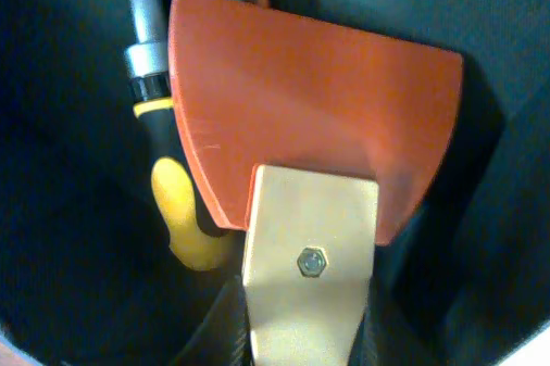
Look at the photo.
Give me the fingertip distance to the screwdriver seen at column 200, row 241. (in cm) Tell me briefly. The separation between the fingertips and the screwdriver seen at column 200, row 241 measures 4.9 cm.
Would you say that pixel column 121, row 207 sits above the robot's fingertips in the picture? Yes.
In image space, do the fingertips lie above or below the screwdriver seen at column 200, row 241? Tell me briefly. In the camera image, the fingertips are below the screwdriver seen at column 200, row 241.
